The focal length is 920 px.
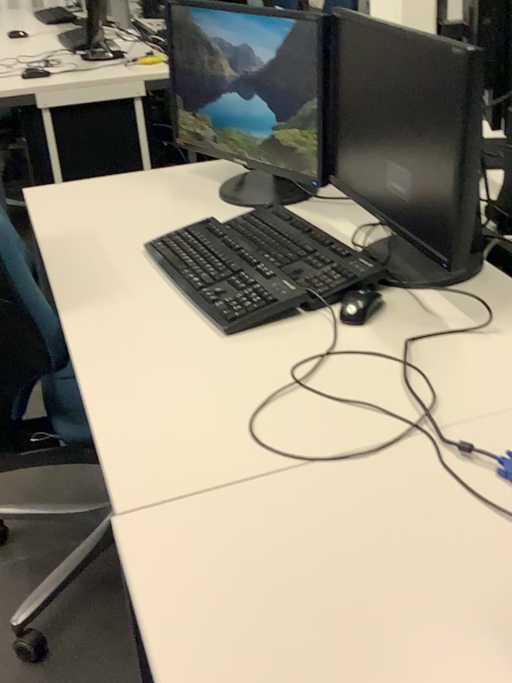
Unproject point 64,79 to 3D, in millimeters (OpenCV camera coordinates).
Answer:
(-746, -1017, 3560)

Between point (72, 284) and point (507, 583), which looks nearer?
point (507, 583)

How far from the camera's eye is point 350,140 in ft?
5.91

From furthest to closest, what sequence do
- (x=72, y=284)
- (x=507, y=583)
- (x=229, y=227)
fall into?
(x=229, y=227) → (x=72, y=284) → (x=507, y=583)

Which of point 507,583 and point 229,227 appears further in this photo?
point 229,227

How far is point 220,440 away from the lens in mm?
1272

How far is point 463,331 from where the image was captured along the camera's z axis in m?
1.49

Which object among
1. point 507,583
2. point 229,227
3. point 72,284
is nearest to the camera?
point 507,583

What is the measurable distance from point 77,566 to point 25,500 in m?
0.30

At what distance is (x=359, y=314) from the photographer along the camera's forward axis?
1563 millimetres

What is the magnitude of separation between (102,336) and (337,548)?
0.66 meters

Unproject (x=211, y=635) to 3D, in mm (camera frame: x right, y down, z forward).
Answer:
(-44, 297, 964)

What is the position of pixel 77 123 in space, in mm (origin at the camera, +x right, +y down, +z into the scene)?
(-721, -880, 3703)

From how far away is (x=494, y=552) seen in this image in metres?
1.04

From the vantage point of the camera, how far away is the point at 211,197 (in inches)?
84.5

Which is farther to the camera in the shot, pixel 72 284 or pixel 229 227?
pixel 229 227

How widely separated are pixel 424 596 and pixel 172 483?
36 centimetres

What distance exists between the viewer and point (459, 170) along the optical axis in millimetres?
1394

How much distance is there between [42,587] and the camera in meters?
2.07

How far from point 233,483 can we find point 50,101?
105 inches

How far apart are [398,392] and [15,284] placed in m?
0.75

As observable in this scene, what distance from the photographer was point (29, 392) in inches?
76.4

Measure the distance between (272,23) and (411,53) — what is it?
58 cm
